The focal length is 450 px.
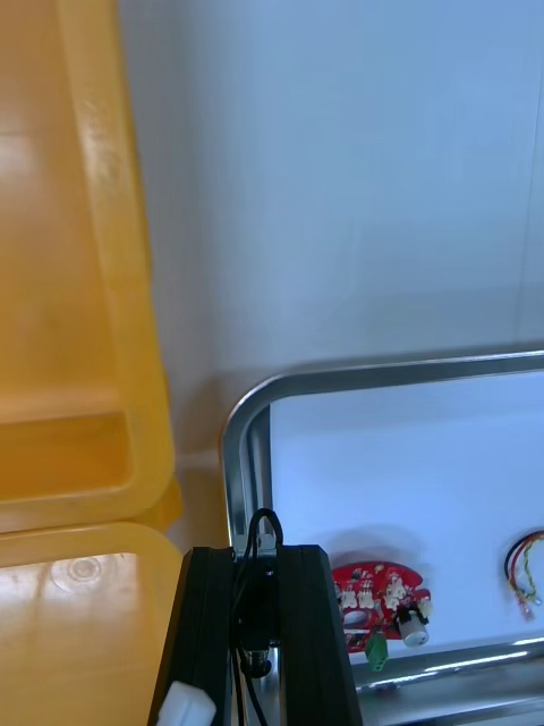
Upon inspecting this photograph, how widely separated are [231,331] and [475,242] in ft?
0.446

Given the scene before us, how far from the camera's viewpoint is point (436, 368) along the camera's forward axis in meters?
0.216

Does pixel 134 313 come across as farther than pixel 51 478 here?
No

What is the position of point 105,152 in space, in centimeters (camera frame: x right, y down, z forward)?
(-5.0, -6.4, 14.1)

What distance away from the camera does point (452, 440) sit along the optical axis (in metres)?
0.262

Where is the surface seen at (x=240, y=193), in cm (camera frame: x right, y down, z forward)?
(-1.0, -7.6, 21.3)

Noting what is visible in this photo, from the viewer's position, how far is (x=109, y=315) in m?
0.156

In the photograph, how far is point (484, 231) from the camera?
231mm

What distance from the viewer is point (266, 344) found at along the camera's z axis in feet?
0.773

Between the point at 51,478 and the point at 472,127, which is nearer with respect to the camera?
the point at 51,478

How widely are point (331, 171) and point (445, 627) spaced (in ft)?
1.011

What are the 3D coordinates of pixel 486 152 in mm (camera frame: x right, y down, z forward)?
(112, -99, 219)

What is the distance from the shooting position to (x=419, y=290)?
9.30 inches

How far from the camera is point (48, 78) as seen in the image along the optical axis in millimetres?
190

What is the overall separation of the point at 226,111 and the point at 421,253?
11.8cm

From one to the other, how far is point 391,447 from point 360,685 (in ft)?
0.583

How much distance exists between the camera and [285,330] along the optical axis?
23.5cm

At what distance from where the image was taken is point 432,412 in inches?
10.06

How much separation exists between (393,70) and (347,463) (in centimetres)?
20.2

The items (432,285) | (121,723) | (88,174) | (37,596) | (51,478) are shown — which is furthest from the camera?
(121,723)

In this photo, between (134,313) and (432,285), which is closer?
(134,313)

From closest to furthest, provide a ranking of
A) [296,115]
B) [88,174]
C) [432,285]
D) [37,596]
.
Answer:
1. [88,174]
2. [296,115]
3. [432,285]
4. [37,596]

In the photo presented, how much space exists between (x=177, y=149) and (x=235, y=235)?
47mm
